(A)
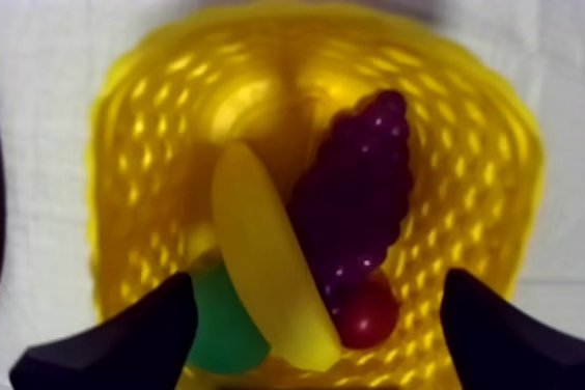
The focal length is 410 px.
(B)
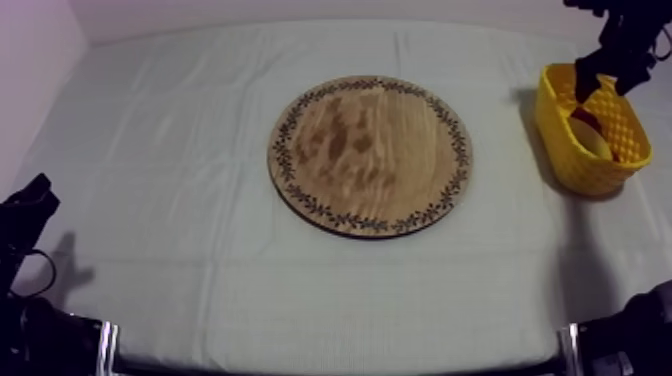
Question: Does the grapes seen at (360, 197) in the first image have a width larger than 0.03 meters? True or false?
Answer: True

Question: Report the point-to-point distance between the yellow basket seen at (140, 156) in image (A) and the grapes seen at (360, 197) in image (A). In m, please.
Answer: 0.108 meters

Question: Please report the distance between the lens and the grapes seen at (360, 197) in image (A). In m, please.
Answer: 0.205 meters

